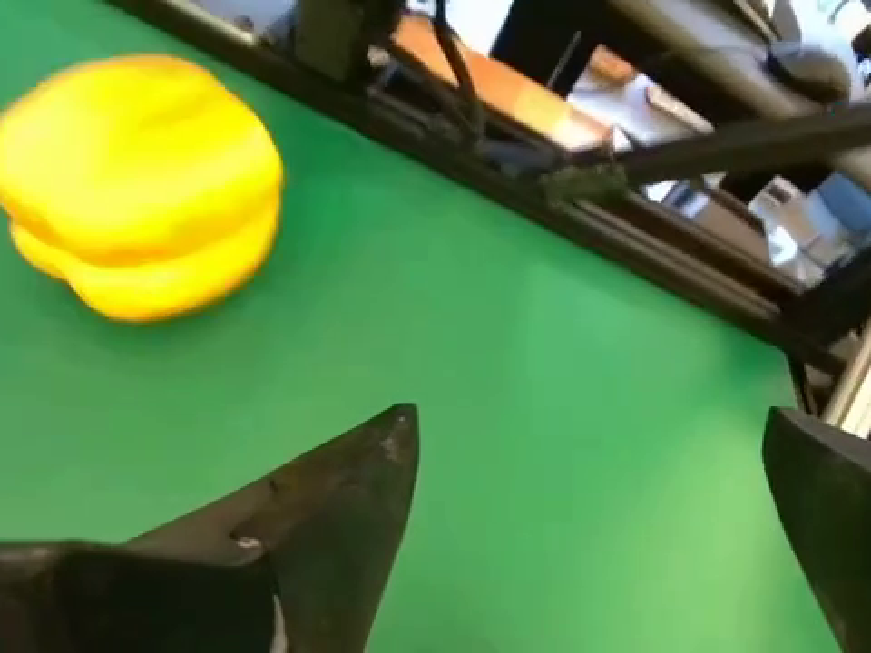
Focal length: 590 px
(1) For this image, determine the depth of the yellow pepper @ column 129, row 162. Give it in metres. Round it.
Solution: 0.17 m
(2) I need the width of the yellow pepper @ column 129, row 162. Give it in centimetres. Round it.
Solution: 8 cm
